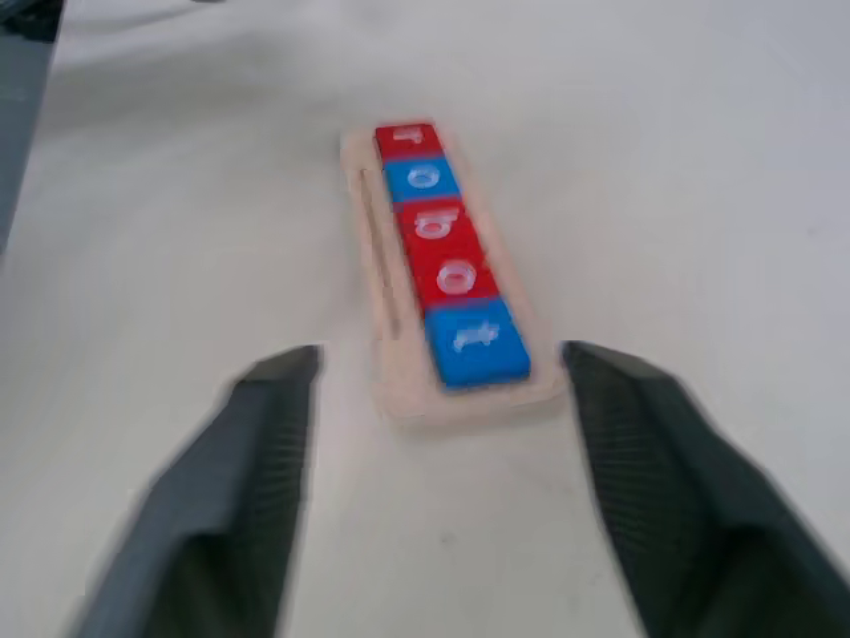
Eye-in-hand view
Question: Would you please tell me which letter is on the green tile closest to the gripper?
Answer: The tile closest to the gripper is actually blue, not green, and it shows the letter t.

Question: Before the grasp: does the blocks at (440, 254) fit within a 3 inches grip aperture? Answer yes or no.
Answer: Yes.

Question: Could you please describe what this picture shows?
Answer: Two dark gripper fingers point toward a light wooden holder on a pale surface, holding a row of red and blue tiles that spell "robot".

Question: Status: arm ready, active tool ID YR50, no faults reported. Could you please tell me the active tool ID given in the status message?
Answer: The active tool ID is YR50.

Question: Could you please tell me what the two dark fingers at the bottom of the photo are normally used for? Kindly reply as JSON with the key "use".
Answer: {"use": "gripping and picking up objects"}

